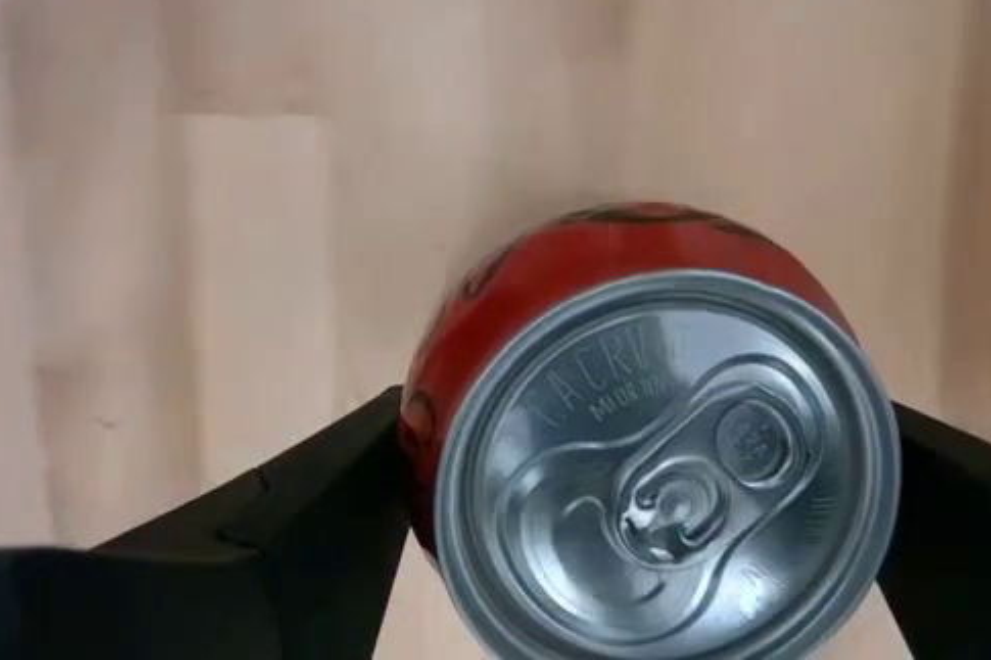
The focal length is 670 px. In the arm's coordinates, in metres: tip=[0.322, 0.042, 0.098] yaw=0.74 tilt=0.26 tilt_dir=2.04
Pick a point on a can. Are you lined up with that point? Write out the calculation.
Can: pixel (650, 436)
Going straight down, the gripper lands at: (637, 409)
Error right in the picture ≈ -0.004 m
Error up in the picture ≈ 0.006 m, after correcting for the viewing angle (in raw pixels, the point is below the landing spot)
Picture right, in the arm's axes = (cos(yaw), sin(yaw)) = (cos(0.74), sin(0.74)) = (0.738, 0.674)
Picture up, in the arm's axes = (-sin(yaw), cos(yaw)) = (-0.674, 0.738)
Move = error right · picture right + error up · picture up = -0.004 · (0.738, 0.674) + 0.006 · (-0.674, 0.738) = (-0.007, 0.002) m
Target = tip + move = (0.322, 0.042) + (-0.007, 0.002) = (0.315, 0.044) m
Length of the move = √((-0.007)² + 0.002²) = 0.007 m
Lined up (within 0.02 m)? 0.007 < 0.02, so yes
